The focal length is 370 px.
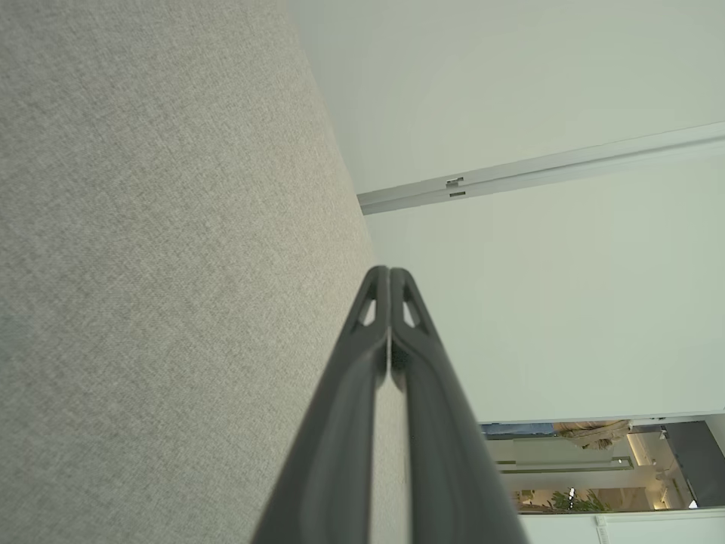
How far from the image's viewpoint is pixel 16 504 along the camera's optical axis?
11.7 cm

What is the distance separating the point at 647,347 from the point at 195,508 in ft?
3.987

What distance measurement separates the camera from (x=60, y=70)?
5.19 inches

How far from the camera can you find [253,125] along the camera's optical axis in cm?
24.5

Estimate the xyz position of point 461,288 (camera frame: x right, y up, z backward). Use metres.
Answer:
(0.258, -0.042, -0.946)

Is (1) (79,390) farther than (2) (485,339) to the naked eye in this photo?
No

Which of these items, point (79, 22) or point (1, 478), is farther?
point (79, 22)

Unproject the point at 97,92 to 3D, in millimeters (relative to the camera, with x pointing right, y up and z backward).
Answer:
(-107, 73, -145)

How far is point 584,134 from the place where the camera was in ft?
2.188

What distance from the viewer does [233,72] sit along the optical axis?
232 millimetres

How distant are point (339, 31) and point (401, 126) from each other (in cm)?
19.6

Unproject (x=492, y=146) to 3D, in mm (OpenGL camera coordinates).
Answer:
(254, 246, -702)

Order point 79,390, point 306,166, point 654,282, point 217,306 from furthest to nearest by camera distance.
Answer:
point 654,282 → point 306,166 → point 217,306 → point 79,390

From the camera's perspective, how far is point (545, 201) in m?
0.769

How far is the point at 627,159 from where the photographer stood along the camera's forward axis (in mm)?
691

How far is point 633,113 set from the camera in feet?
2.078

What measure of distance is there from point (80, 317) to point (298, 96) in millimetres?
261

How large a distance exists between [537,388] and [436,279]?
56.2 centimetres

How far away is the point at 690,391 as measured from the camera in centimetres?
110.4

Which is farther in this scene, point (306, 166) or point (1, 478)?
point (306, 166)

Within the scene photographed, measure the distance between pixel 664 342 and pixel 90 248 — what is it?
1.292m

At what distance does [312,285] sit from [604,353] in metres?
1.073

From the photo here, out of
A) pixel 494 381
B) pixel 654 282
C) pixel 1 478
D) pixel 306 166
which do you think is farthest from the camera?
pixel 494 381
